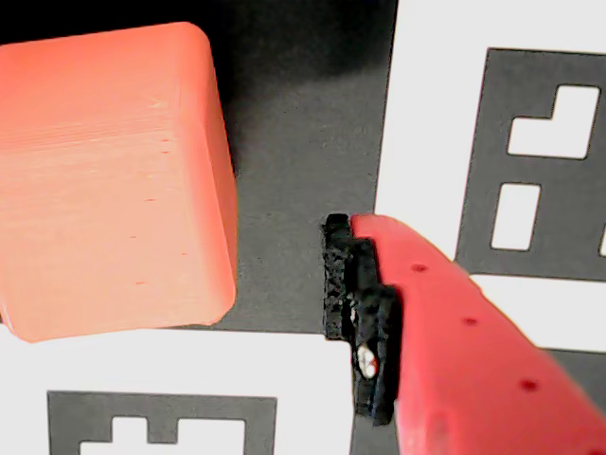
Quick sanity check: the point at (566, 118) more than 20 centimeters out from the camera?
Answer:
No
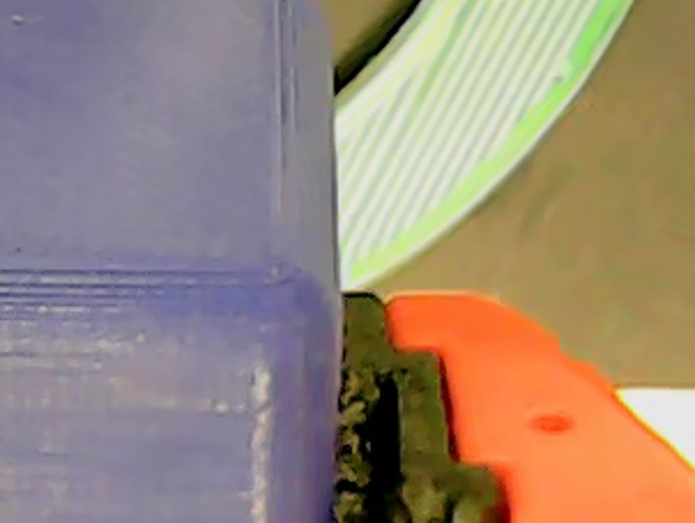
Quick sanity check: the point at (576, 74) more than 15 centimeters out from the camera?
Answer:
No
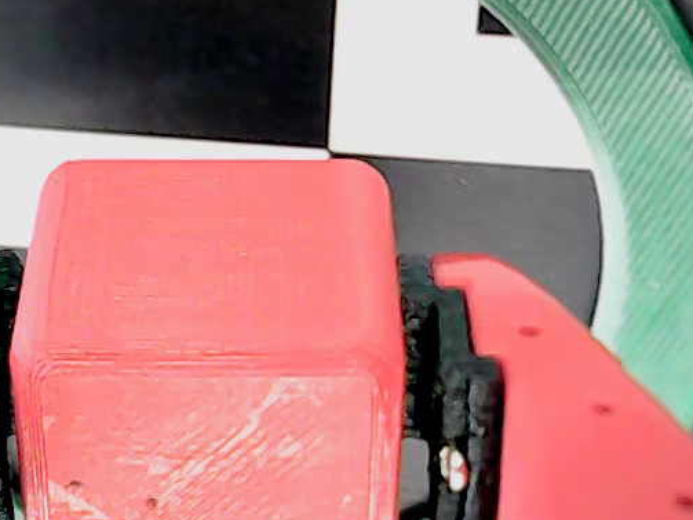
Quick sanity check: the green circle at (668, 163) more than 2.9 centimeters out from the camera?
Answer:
Yes
